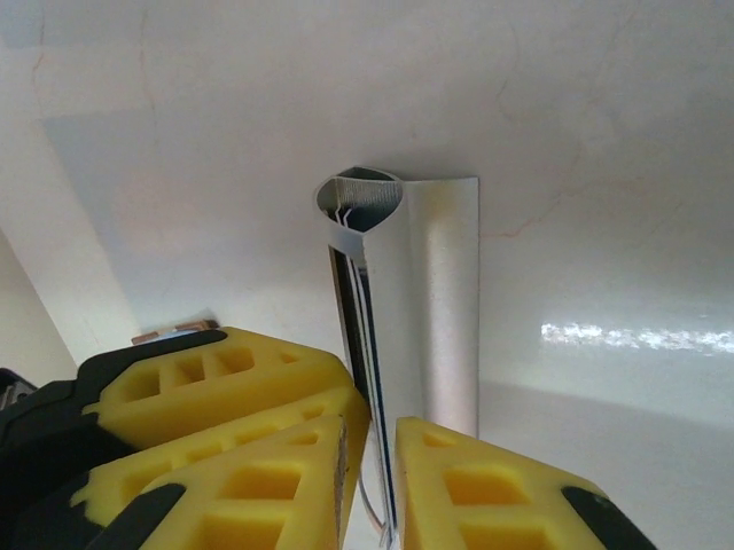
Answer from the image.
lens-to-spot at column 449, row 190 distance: 4.7 in
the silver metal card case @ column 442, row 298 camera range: 5.2 in
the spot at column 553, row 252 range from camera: 4.4 in
